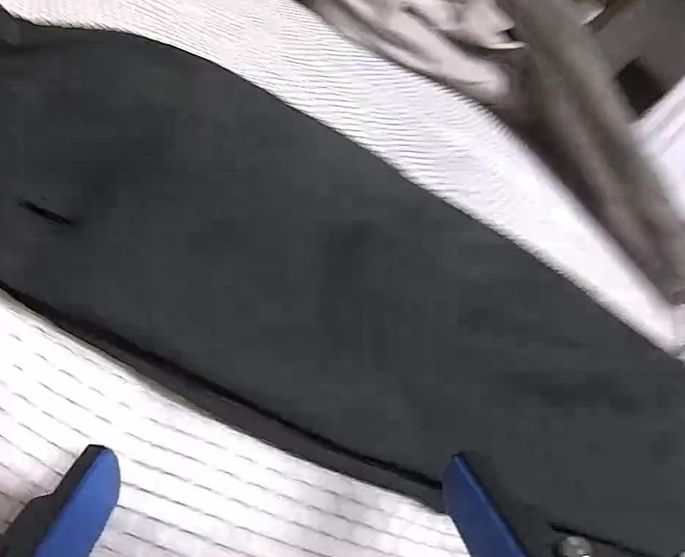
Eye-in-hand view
the spot at pixel (422, 166) distance to camera	41.4 cm.
closer to camera (the spot at pixel (344, 43) vs the spot at pixel (551, 144))	The spot at pixel (344, 43).
range the spot at pixel (422, 166) to the spot at pixel (196, 415)	32.8 cm.
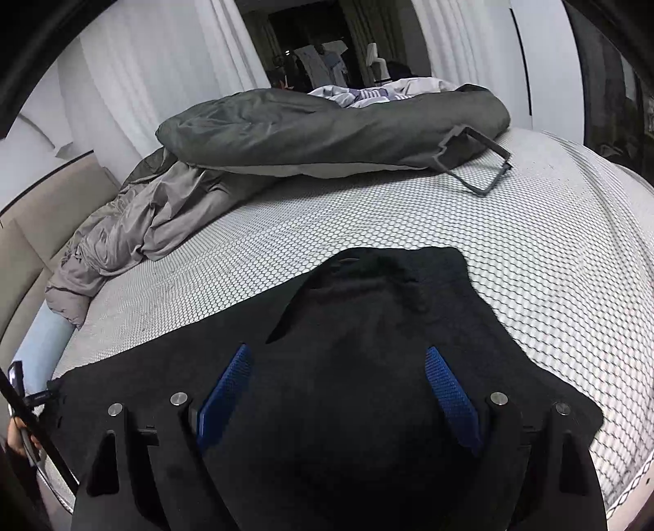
the spot at pixel (467, 244) distance to camera	27.1 cm.
closer to camera (the spot at pixel (216, 163) vs the spot at pixel (469, 155))	The spot at pixel (469, 155).
range the spot at pixel (361, 212) to the spot at pixel (467, 244)	18.4 cm.
